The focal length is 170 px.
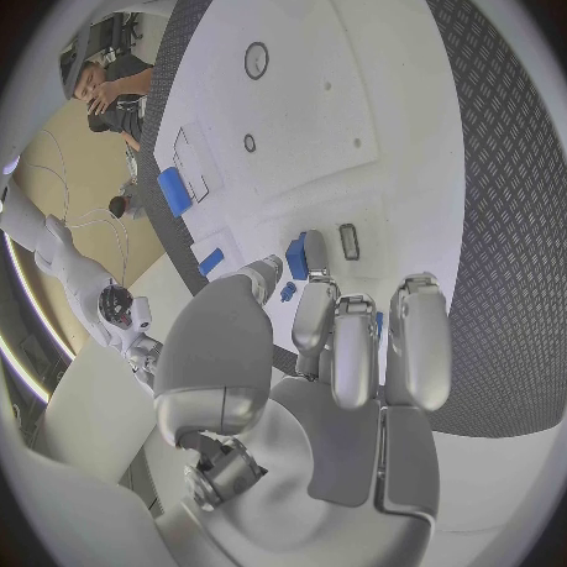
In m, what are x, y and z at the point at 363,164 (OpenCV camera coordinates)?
(0.047, -0.057, 0.084)

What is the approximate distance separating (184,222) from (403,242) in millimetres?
339

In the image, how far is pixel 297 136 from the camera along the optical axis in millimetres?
95

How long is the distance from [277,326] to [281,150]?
20.6cm

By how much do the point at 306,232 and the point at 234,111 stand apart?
0.10 metres

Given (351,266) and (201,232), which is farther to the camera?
(201,232)

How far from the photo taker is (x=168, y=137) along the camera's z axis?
18.5cm

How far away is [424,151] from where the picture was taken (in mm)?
58

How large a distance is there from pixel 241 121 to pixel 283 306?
17.5 cm

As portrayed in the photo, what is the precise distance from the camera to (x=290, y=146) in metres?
0.10

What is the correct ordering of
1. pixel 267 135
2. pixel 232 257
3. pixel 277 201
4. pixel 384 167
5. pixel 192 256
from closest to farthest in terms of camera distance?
pixel 384 167
pixel 267 135
pixel 277 201
pixel 232 257
pixel 192 256

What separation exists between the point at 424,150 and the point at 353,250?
7.1cm

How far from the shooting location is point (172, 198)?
0.21 metres

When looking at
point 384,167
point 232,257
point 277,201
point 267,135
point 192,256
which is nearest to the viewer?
point 384,167

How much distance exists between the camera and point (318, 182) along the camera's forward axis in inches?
4.24

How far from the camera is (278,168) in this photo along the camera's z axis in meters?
0.12

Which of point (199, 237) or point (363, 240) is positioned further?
point (199, 237)

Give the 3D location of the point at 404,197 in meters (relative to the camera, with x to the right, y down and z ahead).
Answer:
(0.070, -0.041, 0.078)

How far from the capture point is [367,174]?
8.5 cm

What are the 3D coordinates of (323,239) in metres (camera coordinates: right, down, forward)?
(0.030, -0.027, 0.125)

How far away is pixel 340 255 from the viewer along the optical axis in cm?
12.5

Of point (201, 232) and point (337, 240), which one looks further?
point (201, 232)

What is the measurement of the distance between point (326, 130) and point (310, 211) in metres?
0.05
